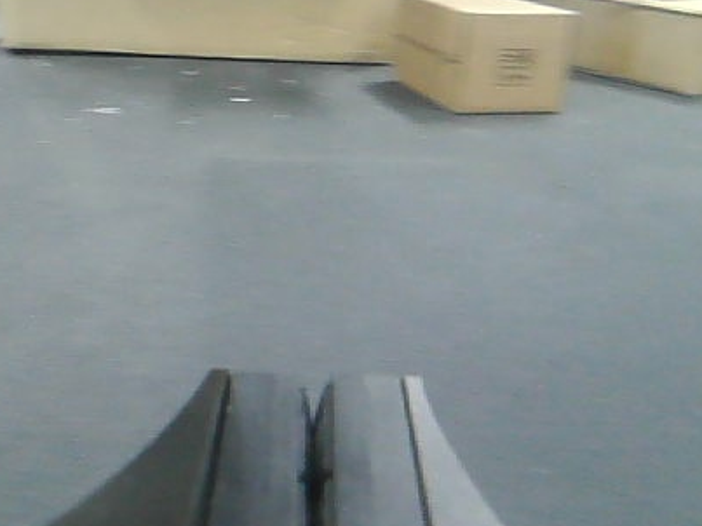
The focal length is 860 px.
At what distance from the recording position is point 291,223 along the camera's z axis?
0.54 meters

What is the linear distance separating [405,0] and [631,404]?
0.59 meters

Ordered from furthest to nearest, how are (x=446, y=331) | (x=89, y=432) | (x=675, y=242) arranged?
(x=675, y=242) → (x=446, y=331) → (x=89, y=432)

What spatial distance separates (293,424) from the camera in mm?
108

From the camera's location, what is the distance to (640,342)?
1.430 ft

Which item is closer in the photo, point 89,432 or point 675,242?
point 89,432

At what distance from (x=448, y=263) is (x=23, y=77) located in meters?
0.52

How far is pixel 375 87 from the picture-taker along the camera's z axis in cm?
88.4

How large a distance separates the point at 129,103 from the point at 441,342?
0.46 meters

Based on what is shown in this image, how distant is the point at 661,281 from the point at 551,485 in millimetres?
217

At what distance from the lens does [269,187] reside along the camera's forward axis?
0.60 meters

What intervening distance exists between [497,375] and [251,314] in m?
0.12

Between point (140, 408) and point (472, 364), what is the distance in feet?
0.50

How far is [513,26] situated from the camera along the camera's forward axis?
788 mm

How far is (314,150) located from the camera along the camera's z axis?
0.68 meters

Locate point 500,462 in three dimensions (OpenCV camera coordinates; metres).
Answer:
(0.057, 0.076, 0.336)

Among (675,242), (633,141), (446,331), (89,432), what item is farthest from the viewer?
(633,141)

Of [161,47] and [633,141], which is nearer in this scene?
[633,141]

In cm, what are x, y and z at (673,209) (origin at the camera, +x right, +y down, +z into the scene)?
(22.4, -3.7, 61.9)

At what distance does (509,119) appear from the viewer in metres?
0.81

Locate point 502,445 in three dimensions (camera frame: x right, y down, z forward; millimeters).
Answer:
(60, 72, 347)

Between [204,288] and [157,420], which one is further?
[204,288]

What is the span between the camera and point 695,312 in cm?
47.3
